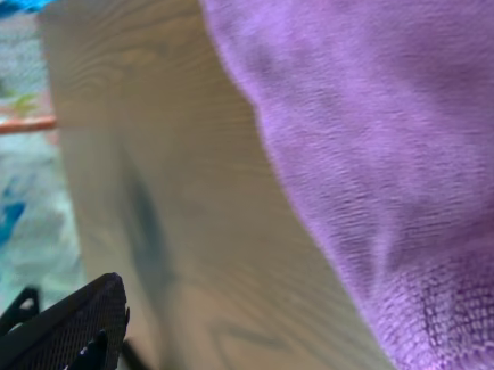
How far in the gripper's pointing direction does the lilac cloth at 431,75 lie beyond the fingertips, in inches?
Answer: Around 1.4 in to go.
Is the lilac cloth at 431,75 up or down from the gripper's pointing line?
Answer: Shift up.
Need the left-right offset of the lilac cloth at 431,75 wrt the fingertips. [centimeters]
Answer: Best guess: 4.8 cm to the right.
